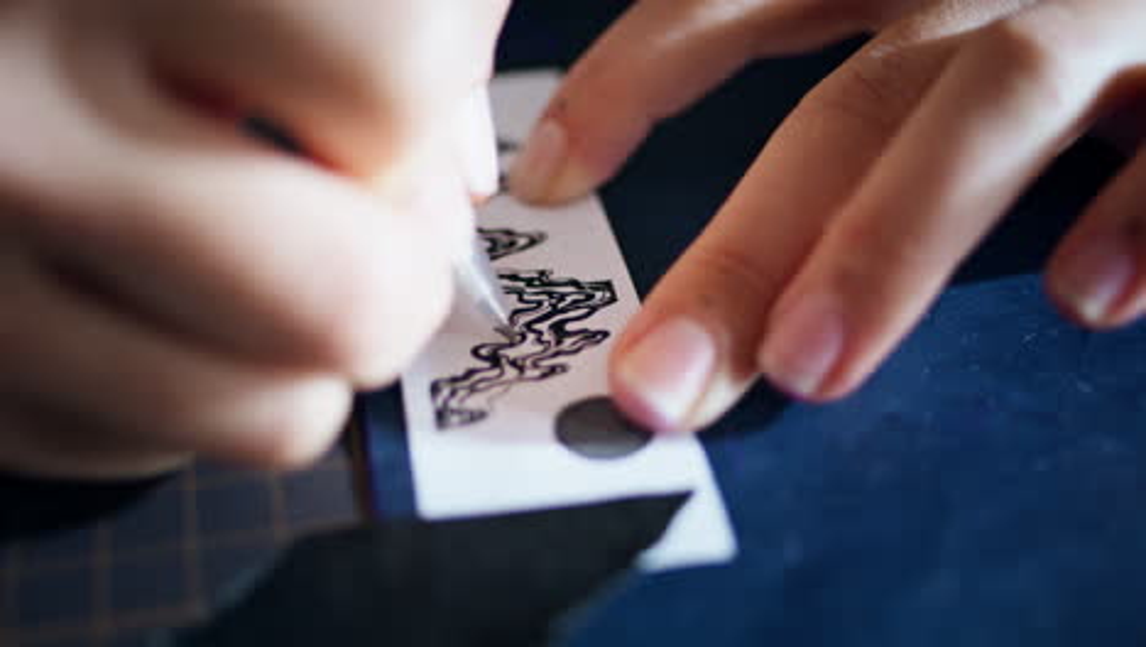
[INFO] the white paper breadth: 3.4 centimetres
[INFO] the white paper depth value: 27.7 centimetres
